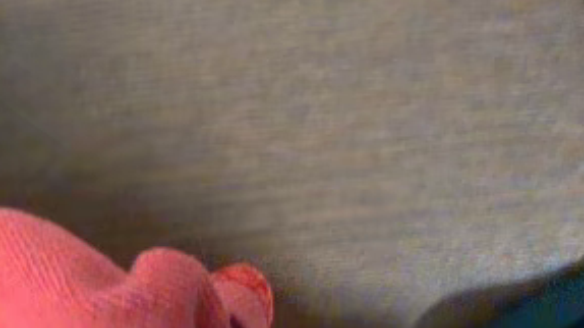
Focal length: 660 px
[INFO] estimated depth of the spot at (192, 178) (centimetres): 23.3
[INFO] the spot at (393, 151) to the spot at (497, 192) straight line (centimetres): 3.6
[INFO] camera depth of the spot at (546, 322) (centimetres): 22.2
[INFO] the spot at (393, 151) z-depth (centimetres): 23.4
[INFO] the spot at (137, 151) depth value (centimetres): 23.5
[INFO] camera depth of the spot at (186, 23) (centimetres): 24.0
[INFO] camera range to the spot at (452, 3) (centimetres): 24.0
